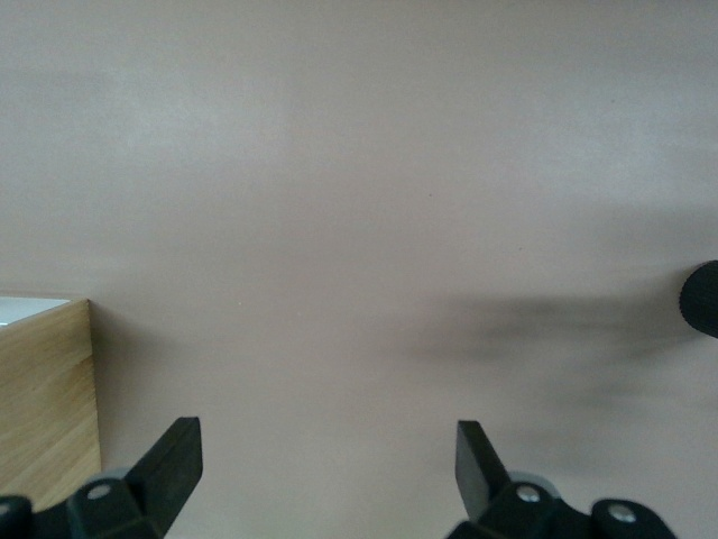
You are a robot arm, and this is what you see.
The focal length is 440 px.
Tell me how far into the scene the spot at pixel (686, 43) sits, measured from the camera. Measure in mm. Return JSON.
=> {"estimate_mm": 499}
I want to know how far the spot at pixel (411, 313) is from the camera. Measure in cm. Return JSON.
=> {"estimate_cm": 56.6}
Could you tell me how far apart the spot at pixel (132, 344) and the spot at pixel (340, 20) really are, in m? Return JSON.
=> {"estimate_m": 0.484}
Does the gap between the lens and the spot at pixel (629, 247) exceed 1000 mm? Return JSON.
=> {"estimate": false}
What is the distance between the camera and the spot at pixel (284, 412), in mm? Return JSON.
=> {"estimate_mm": 594}
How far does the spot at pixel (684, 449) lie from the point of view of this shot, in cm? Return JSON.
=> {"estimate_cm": 59.7}
